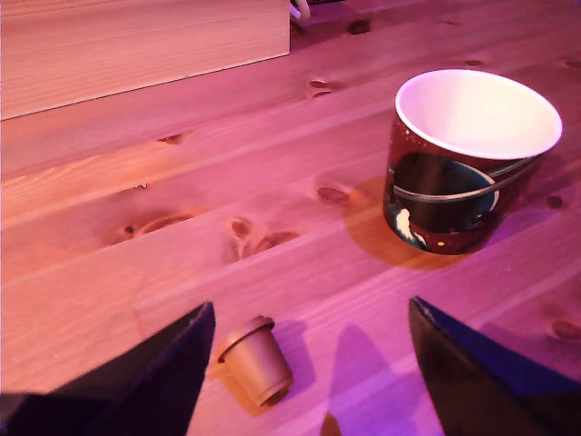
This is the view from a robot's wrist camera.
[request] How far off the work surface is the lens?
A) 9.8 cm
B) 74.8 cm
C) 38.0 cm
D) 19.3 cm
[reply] D
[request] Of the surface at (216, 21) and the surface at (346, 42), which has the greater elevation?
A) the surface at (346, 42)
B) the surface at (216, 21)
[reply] B
